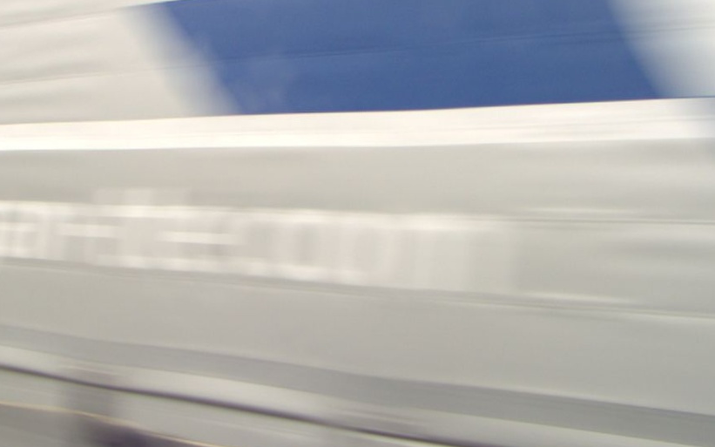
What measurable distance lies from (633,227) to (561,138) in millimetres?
264

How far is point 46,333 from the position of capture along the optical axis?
1925 millimetres

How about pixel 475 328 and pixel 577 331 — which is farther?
pixel 475 328

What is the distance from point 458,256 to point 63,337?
0.92 m

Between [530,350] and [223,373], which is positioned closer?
[530,350]

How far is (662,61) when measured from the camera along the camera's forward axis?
146 centimetres

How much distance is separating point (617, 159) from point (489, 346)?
1.21 feet

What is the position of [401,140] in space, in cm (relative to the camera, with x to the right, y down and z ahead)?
(8, -15, 175)

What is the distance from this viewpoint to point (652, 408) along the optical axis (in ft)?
4.93

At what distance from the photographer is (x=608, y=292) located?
1.48m

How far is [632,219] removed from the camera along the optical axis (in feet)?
4.83

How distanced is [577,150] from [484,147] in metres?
0.16

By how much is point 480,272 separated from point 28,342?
1027 millimetres

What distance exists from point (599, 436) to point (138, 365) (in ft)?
3.03

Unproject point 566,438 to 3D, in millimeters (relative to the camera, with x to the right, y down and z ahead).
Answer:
(340, 342, 1440)

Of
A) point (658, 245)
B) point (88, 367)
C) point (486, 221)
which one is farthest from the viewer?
point (88, 367)

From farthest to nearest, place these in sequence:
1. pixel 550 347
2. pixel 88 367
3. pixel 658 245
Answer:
pixel 88 367 > pixel 550 347 > pixel 658 245

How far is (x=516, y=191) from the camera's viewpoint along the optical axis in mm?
1613

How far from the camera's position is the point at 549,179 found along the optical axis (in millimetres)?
1636

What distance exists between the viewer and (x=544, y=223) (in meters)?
1.58

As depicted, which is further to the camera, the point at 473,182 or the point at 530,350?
the point at 473,182

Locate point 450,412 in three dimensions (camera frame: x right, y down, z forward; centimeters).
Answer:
(16, 32, 150)

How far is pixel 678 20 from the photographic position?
56.8 inches
